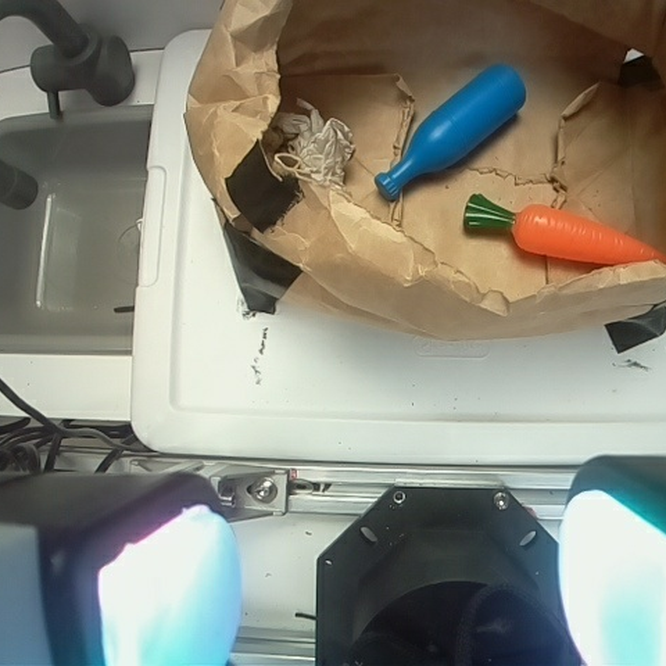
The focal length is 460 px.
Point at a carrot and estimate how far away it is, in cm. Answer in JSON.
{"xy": [583, 236], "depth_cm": 26.9}
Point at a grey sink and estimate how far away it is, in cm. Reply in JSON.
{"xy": [56, 236], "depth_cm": 37.9}
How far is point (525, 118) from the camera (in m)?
0.30
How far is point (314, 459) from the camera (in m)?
0.29
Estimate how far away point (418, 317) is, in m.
0.19
